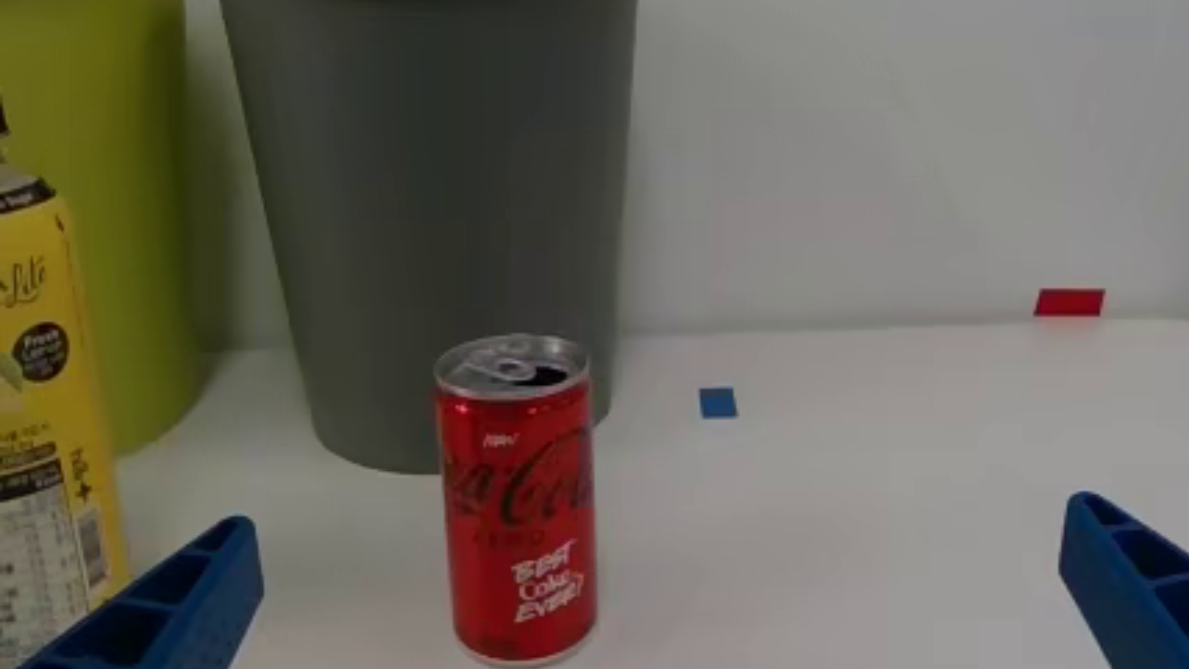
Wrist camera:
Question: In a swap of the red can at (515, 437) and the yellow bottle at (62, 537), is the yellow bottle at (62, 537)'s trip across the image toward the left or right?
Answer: right

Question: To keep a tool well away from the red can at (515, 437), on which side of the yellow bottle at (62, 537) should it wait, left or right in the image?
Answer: left

